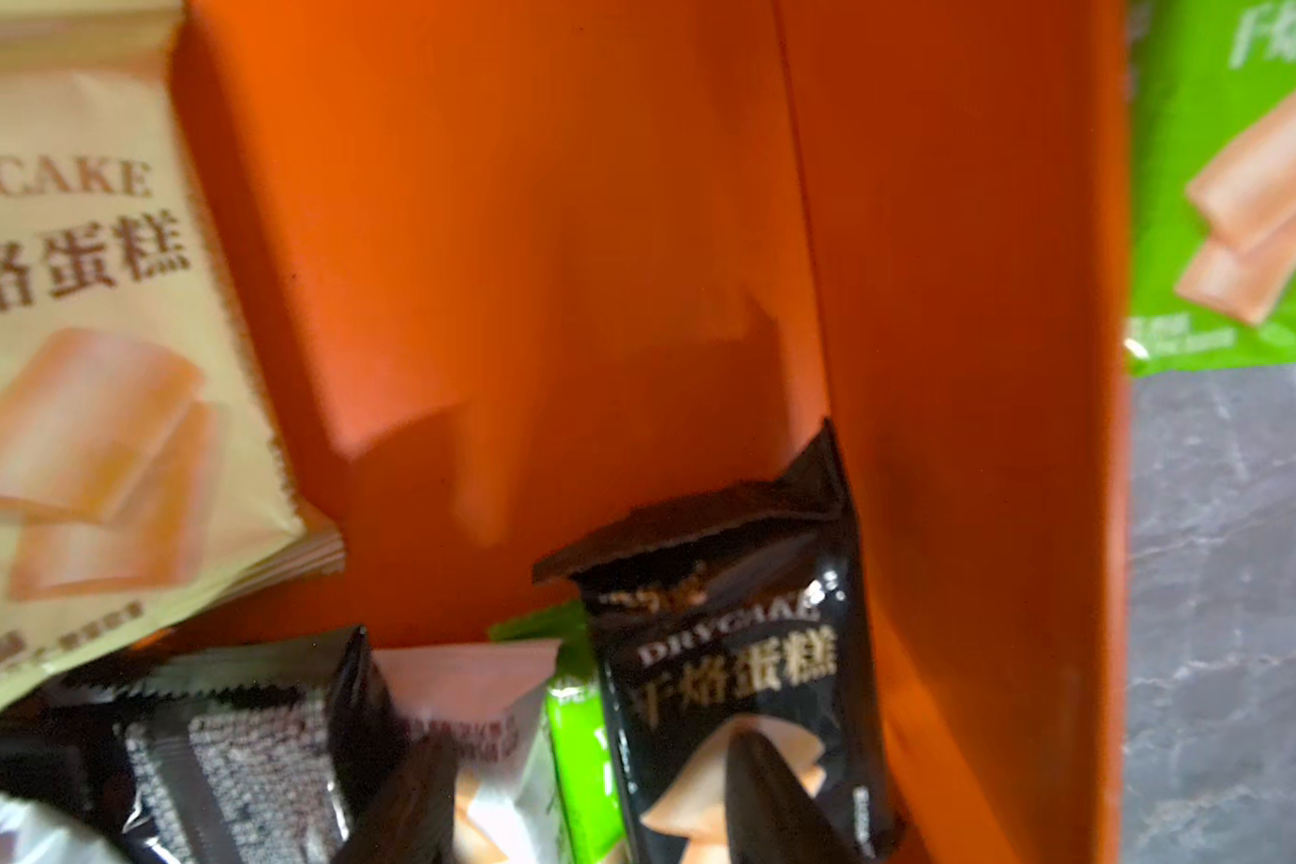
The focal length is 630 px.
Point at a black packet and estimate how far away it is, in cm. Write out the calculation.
Pixel: (719, 585)
Edges: (605, 708), (869, 640)
Span in pixels = √((869 − 605)² + (708 − 640)²) = 273 px
True span ≈ 4.0 cm
Depth = focal length × true span / span in pixels = 630 × 4.0 / 273 = 9.2 cm
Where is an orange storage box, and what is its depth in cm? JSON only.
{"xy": [663, 156], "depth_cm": 9.6}
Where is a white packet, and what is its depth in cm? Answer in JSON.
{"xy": [470, 691], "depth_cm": 9.7}
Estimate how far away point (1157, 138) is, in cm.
9.2
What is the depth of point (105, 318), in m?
0.080
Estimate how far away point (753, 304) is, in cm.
10.3
